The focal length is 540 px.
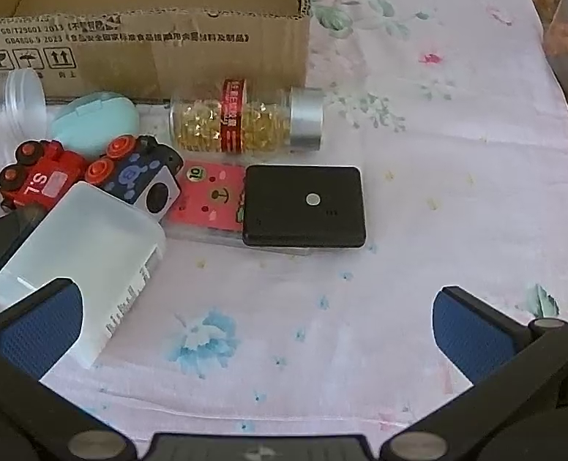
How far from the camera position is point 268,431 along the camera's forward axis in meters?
0.258

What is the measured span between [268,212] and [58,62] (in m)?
0.173

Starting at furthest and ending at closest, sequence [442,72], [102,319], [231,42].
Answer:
[442,72], [231,42], [102,319]

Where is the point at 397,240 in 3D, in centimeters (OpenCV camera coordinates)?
(6.7, 0.7, 31.6)

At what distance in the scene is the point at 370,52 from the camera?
0.396 meters

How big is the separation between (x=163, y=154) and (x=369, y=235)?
0.127 m

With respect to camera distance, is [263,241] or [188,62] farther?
[188,62]

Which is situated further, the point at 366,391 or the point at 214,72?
the point at 214,72

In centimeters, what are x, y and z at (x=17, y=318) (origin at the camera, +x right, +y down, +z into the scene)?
(-5.4, 1.9, 10.1)

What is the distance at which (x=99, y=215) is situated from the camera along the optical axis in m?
0.276

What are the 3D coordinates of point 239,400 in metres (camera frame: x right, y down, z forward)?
(-0.021, 0.086, 0.266)

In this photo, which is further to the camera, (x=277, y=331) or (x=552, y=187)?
(x=552, y=187)

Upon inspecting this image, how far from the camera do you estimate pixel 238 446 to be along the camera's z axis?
0.197ft

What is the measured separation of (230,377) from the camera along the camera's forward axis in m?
0.272

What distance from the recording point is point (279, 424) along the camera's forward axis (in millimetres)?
260

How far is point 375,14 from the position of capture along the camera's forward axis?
1.384 ft

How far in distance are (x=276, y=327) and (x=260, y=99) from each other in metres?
0.131

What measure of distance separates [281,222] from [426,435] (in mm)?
236

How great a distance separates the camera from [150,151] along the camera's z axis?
0.305 metres

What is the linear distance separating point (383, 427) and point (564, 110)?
27.5 cm

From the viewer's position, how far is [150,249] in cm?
27.5

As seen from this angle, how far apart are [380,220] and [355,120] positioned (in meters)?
0.078

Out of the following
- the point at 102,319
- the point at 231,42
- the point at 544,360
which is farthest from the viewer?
the point at 231,42
